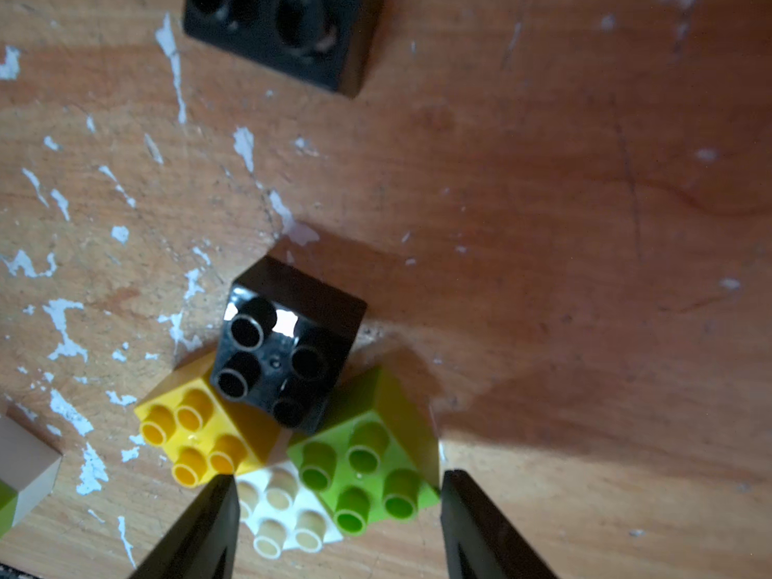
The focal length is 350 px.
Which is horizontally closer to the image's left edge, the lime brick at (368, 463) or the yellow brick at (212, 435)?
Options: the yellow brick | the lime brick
the yellow brick
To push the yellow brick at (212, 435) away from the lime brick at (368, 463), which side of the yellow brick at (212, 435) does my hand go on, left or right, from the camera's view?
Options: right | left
right
